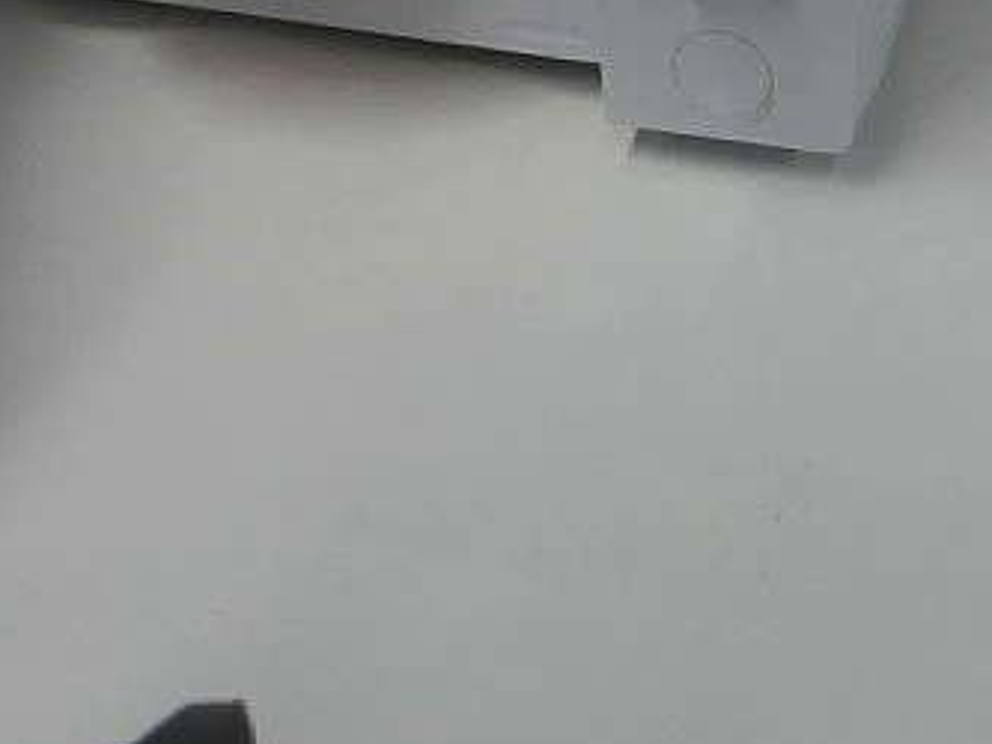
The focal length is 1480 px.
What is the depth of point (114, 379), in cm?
49.6
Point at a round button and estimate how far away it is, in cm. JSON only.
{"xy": [722, 72], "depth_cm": 51.8}
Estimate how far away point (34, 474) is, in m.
0.47
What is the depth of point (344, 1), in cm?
55.6
